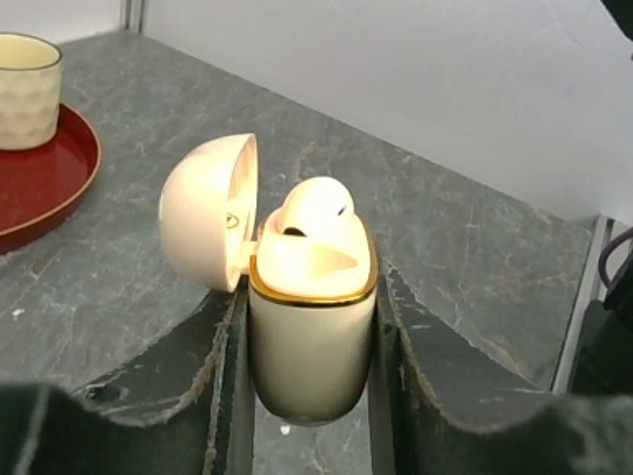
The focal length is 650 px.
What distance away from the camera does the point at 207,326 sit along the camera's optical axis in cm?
10.4

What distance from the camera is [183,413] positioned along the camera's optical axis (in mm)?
67

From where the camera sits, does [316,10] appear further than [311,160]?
Yes

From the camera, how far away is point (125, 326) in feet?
1.532

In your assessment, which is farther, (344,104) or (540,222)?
(344,104)

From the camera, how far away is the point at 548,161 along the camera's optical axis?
2.537ft

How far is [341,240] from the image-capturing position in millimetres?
117

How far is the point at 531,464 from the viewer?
0.141ft

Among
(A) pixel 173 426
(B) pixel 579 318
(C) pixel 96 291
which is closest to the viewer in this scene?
(A) pixel 173 426

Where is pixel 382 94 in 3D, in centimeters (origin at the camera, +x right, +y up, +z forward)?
(8.6, 18.8, 83.3)

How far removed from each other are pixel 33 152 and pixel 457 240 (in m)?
0.427

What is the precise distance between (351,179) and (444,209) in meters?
0.109

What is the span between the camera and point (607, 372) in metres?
0.504

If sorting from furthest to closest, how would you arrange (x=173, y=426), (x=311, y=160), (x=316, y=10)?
1. (x=316, y=10)
2. (x=311, y=160)
3. (x=173, y=426)

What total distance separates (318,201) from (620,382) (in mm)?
455

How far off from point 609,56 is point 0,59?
630mm

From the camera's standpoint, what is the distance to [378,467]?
0.370 feet

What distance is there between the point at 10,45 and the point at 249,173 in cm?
56.7

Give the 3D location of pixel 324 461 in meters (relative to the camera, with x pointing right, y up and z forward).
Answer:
(0.005, -0.140, 0.415)

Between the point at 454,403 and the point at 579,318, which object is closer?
the point at 454,403

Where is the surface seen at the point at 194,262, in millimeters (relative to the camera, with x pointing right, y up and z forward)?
(-21, -4, 111)

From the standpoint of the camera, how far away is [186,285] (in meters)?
0.516

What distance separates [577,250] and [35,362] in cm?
55.0
